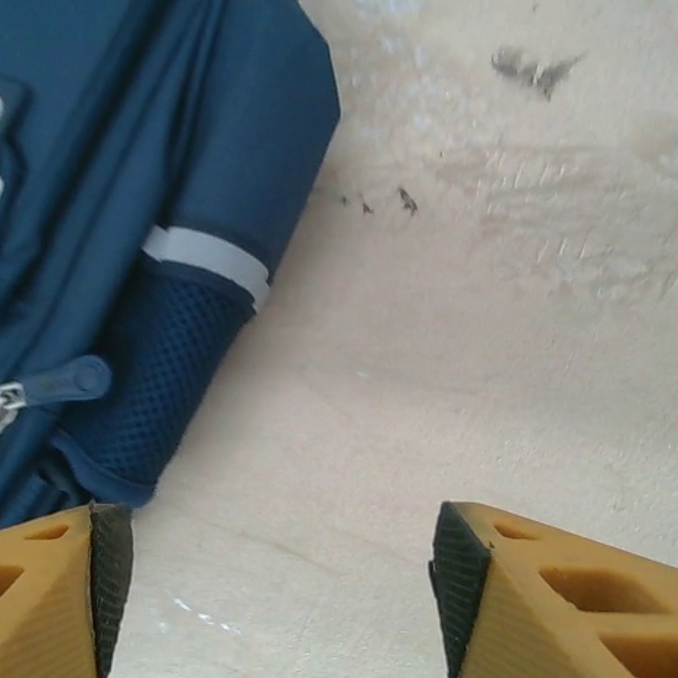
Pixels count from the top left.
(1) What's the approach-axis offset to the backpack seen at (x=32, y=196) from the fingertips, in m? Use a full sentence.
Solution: Projected onto the approach axis, the distance from the fingertips to the backpack seen at (x=32, y=196) comes to 0.110 metres.
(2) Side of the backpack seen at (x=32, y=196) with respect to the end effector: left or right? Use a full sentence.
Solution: In the photo, the backpack seen at (x=32, y=196) is found to the left of the gripper.
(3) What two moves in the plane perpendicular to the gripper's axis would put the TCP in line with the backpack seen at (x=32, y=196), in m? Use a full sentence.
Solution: To line the gripper up with the backpack seen at (x=32, y=196) in its own frame, it should move 0.080 metres left and 0.031 metres up.
